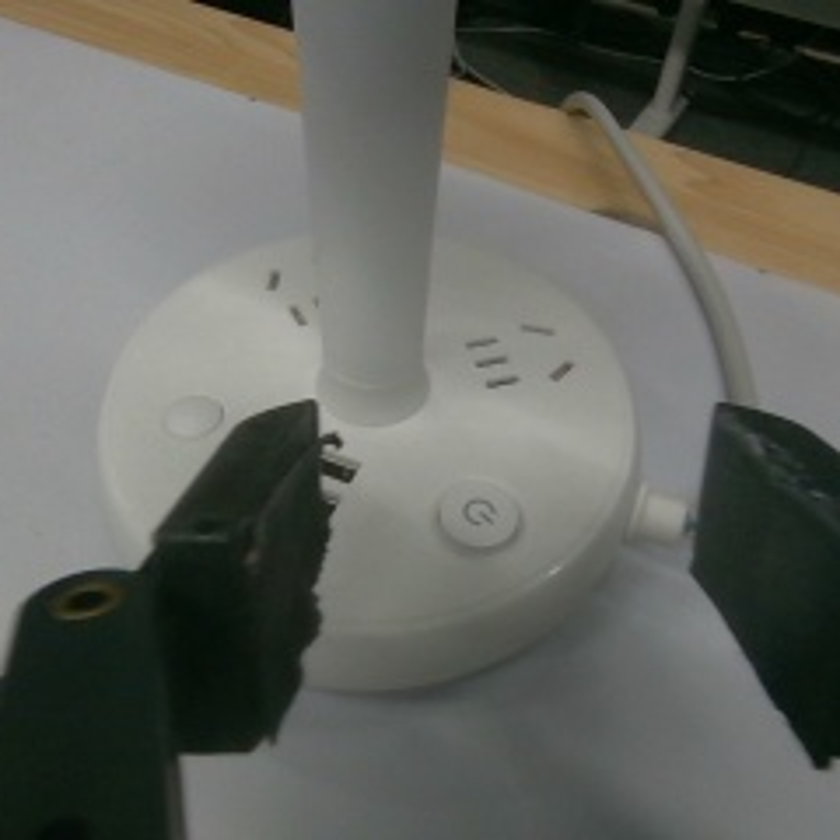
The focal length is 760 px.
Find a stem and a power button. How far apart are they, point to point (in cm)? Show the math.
Stem: pixel (372, 173), depth: about 11.8 cm
Power button: pixel (477, 512), depth: about 14.7 cm
Difference in the image plane: about 5.9 cm
Depth difference = 14.7 - 11.8 = 2.9 cm
Total distance = sqrt(difference in the image plane^2 + depth difference^2) = sqrt(5.9^2 + 2.9^2) = 6.6 cm
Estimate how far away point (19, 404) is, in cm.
19.5
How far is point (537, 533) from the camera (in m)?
0.146
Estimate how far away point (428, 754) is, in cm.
14.7
